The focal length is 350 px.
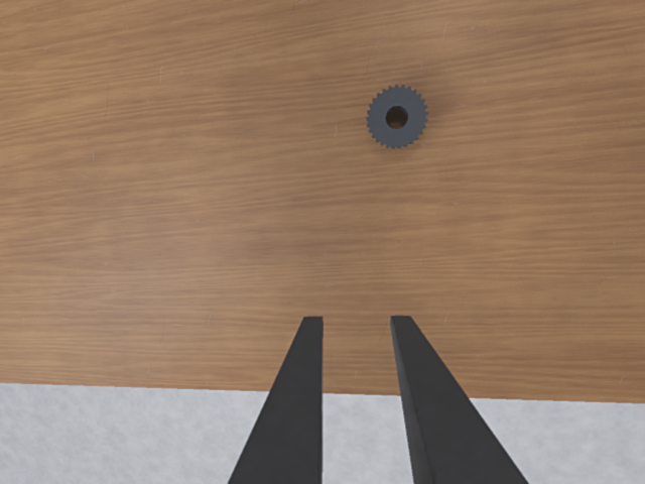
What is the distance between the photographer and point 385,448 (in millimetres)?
1279

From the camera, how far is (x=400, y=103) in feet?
0.56

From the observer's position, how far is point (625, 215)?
0.18 meters

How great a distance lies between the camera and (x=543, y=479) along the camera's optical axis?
120.5 centimetres

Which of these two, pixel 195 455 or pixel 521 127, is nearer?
pixel 521 127

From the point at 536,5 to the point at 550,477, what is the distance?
5.083 ft

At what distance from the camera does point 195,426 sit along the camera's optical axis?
1404 mm

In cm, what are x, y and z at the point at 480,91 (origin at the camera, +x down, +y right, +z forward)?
(-7.8, 8.2, 18.0)

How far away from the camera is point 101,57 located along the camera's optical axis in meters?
0.21

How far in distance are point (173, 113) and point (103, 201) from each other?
0.08 meters

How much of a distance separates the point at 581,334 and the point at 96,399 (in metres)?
1.78

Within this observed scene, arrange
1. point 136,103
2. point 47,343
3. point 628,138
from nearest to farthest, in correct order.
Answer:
point 628,138, point 136,103, point 47,343

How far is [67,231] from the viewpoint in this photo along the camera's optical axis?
24.5 centimetres

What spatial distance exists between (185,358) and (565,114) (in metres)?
0.28

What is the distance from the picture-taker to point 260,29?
189 mm

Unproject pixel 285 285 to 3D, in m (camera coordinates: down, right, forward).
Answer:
(0.029, -0.024, 0.228)

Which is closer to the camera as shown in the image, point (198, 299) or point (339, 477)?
point (198, 299)

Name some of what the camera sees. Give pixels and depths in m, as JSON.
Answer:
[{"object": "gear", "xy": [411, 109], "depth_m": 0.172}]
